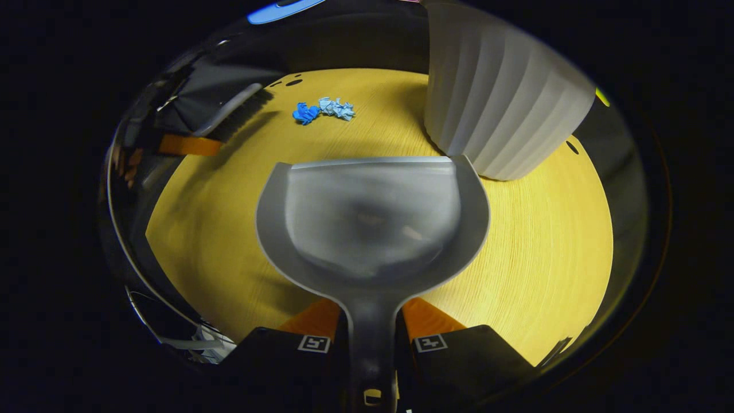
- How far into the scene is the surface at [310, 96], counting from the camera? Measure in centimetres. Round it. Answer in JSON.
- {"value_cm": 31}
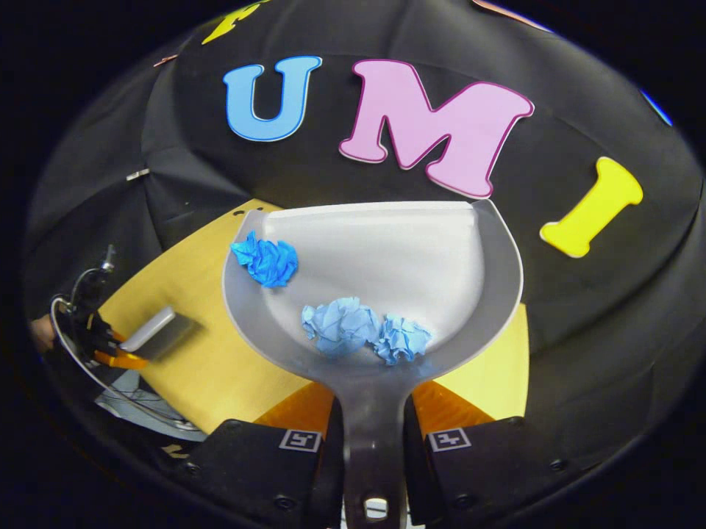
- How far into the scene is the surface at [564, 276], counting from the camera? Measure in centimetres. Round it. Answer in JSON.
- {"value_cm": 42}
